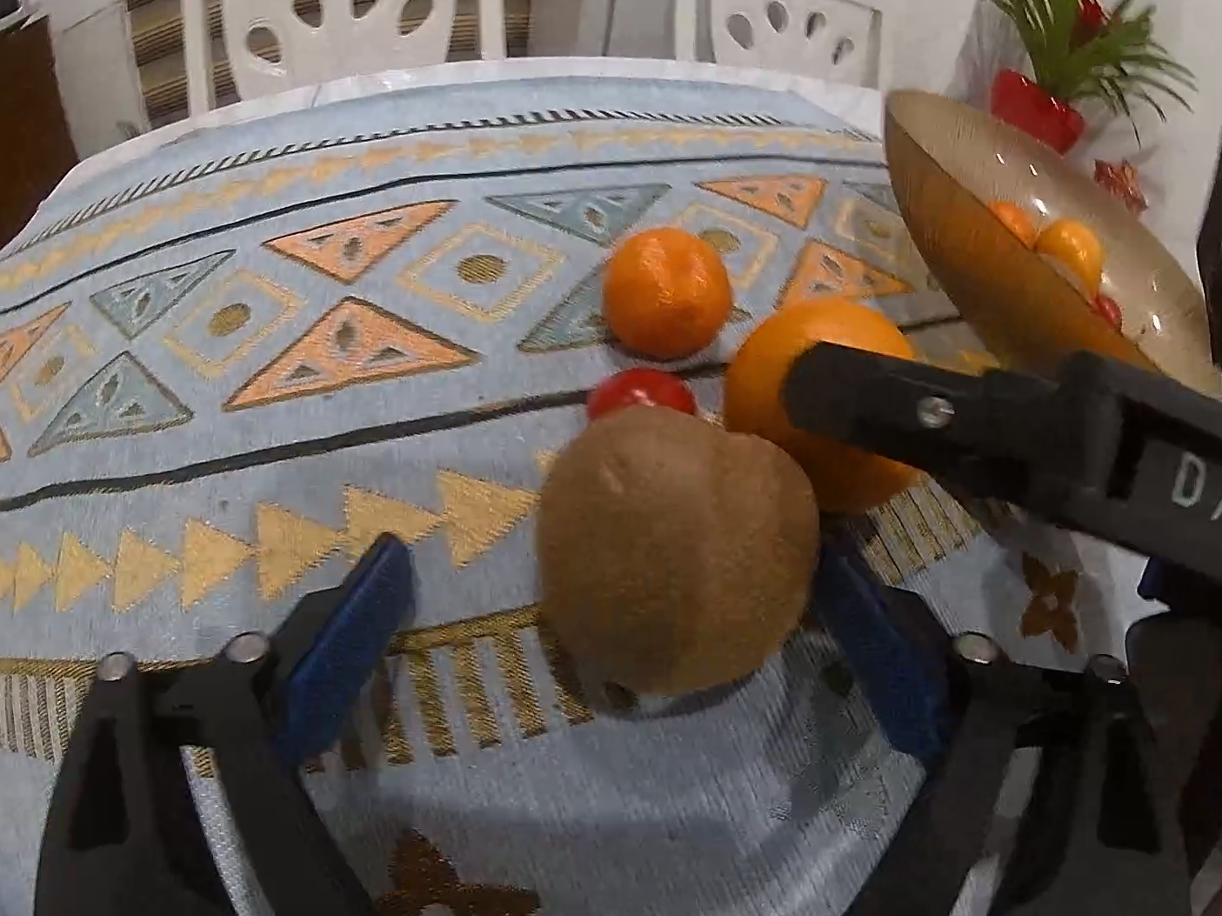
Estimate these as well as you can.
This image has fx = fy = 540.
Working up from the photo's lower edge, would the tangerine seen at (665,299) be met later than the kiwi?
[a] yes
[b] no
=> a
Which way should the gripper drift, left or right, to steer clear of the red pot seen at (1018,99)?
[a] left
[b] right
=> a
